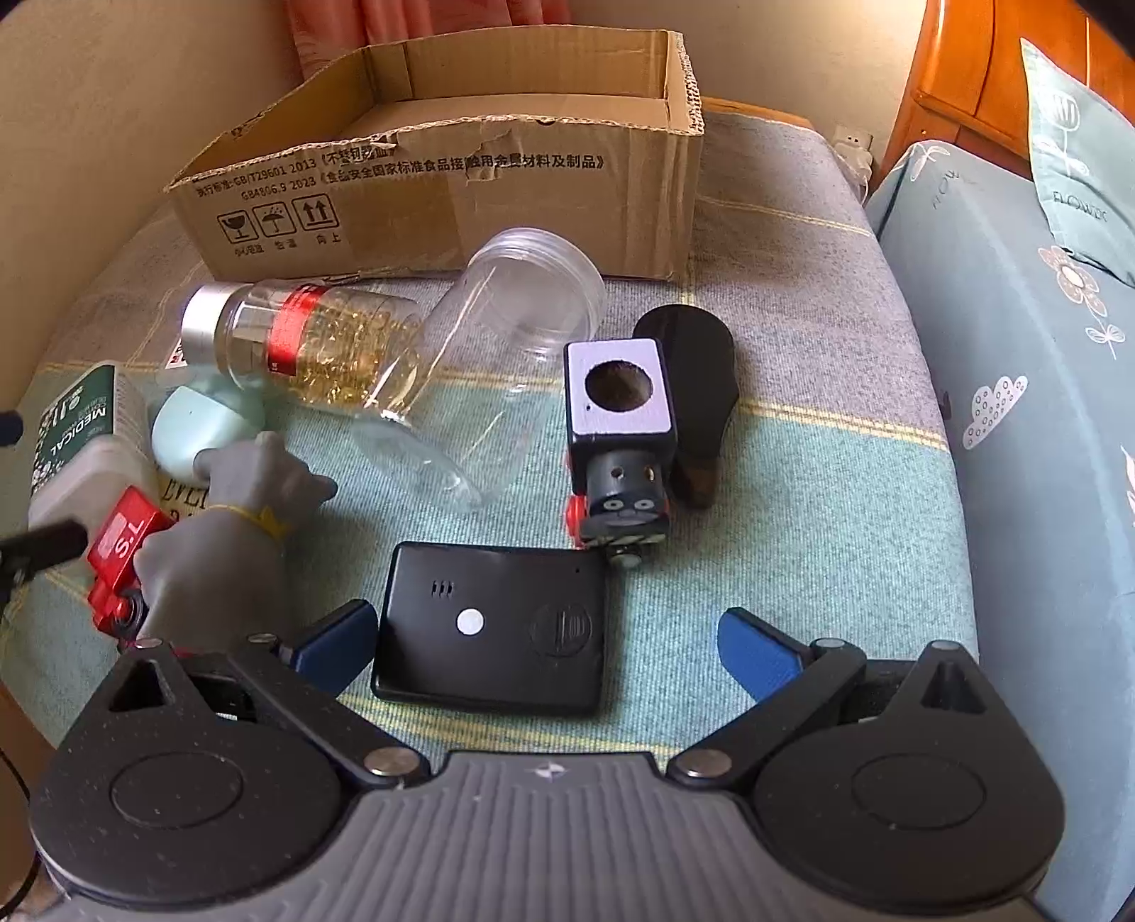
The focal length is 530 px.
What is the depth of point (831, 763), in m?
0.05
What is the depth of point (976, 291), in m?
0.49
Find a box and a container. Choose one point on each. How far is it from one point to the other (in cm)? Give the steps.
Box: pixel (416, 148), depth ≈ 16.9 cm
Container: pixel (510, 372), depth ≈ 19.9 cm
Difference across the image ≈ 9.4 cm
Depth difference = 19.9 − 16.9 = 3.0 cm
Straight-line distance = √(difference across the image² + depth difference²) = √(9.4² + 3.0²) = 9.9 cm
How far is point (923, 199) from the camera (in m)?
0.61
